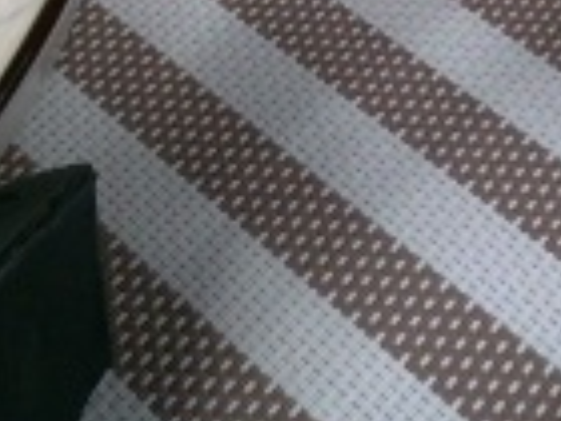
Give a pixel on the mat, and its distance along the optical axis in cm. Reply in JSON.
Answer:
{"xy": [462, 150], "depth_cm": 11.1}

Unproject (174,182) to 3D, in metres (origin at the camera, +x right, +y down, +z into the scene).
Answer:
(-0.013, -0.004, 0.113)

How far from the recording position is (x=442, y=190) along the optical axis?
10.9 centimetres

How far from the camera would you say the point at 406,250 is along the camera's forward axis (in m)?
0.106

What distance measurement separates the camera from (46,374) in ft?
0.254

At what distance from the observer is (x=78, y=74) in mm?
122

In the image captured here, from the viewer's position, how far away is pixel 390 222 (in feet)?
0.352

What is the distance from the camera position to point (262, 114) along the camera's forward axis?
0.116m

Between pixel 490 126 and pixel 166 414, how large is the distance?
0.054m

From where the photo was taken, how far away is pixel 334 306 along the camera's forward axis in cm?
10.3

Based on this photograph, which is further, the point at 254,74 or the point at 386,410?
the point at 254,74

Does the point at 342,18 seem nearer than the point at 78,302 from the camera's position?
No

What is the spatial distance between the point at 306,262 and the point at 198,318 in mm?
14

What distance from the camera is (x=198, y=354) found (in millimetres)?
103

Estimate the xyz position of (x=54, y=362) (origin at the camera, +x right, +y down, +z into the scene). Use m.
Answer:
(-0.019, 0.013, 0.079)

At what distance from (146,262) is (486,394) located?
4.3cm

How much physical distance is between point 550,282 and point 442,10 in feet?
0.140
